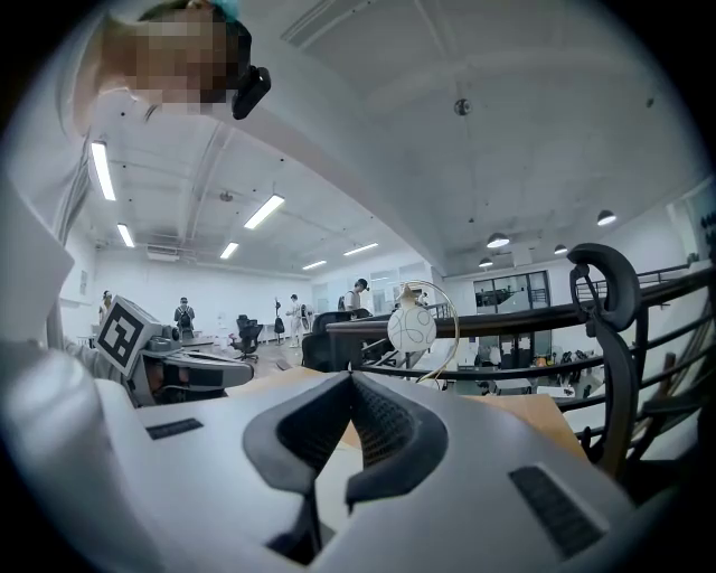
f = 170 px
The point at (469, 155) appears at a camera distance of 6.9 feet.
In this image, the depth of the point at (266, 271) is roughly 17.6 feet.
Depth-wise, of the point at (393, 186) and the point at (239, 197), the nearer is the point at (393, 186).
As far as I can tell, the point at (320, 170) is 3.8 feet from the camera.
Of the point at (326, 217) and the point at (304, 326), the lower depth value goes to the point at (326, 217).
